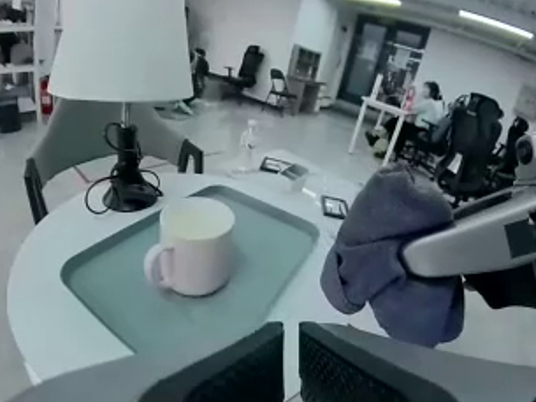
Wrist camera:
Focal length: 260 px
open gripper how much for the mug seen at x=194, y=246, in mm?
Approximately 82 mm.

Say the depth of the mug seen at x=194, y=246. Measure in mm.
Around 260 mm.

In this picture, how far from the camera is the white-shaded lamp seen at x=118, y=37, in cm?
25.3 cm, roughly.

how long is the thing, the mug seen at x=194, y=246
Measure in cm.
I'd say 11.8 cm.

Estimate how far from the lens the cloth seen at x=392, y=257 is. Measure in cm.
Roughly 15.2 cm from the viewpoint.

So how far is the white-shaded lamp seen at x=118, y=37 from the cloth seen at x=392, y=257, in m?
That's roughly 0.357 m.

